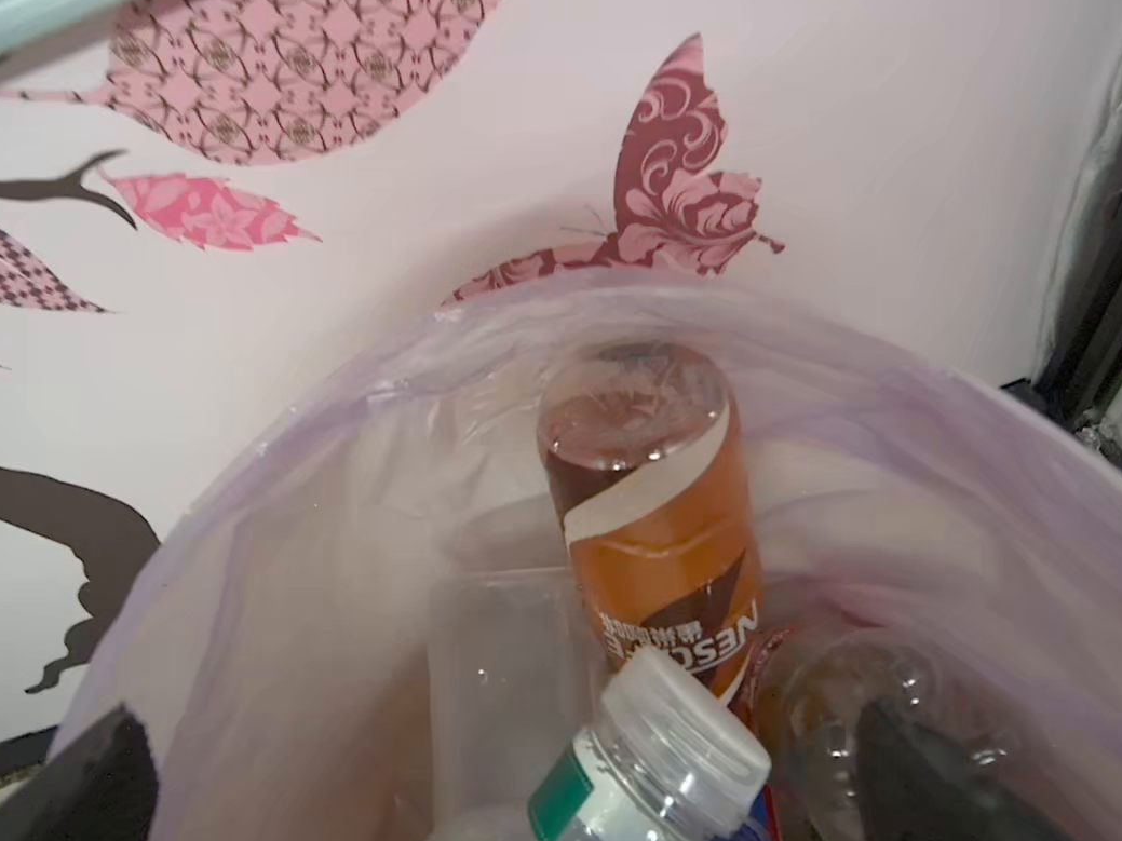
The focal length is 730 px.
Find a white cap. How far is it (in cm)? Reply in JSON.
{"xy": [699, 751], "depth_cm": 17.0}
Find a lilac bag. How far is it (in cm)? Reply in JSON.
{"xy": [936, 513], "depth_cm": 19.8}
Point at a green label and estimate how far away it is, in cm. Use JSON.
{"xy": [563, 792], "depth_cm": 17.9}
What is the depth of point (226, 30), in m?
0.253
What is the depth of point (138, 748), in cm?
9.3
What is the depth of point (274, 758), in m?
0.225
